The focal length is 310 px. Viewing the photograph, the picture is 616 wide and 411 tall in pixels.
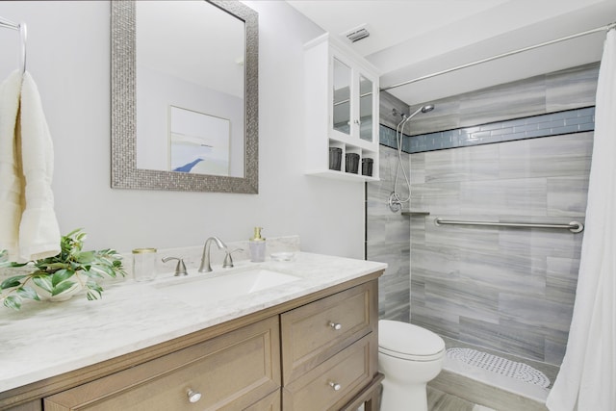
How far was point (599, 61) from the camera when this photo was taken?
6.82ft

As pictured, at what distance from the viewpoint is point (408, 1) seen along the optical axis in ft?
5.73

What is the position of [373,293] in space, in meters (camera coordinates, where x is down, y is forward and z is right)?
(0.38, 1.32, 0.28)

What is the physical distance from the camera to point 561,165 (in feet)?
7.37

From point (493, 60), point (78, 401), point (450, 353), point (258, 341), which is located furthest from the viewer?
point (450, 353)

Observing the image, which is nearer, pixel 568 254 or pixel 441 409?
pixel 441 409

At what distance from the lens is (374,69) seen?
206 centimetres

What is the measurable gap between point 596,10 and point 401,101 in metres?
1.39

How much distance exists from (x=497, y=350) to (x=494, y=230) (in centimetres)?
96

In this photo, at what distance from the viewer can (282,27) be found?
1.71 m

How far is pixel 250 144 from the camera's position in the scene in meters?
1.50

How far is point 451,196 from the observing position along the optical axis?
2742 mm

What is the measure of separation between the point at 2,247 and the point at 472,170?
2874 mm

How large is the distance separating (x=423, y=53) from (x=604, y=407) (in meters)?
2.20

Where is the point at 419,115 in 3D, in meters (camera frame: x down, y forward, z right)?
(-0.84, 2.91, 1.05)

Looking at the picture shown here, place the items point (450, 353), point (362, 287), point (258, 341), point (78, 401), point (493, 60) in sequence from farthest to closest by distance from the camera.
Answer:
point (450, 353) > point (493, 60) > point (362, 287) > point (258, 341) > point (78, 401)

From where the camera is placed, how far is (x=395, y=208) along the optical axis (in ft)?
8.88

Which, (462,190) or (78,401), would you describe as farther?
(462,190)

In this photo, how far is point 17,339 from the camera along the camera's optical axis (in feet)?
1.97

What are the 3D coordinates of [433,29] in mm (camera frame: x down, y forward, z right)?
(-1147, 2008, 818)

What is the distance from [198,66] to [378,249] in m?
1.83

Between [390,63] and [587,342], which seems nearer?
[587,342]

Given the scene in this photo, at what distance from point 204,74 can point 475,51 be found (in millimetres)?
1679
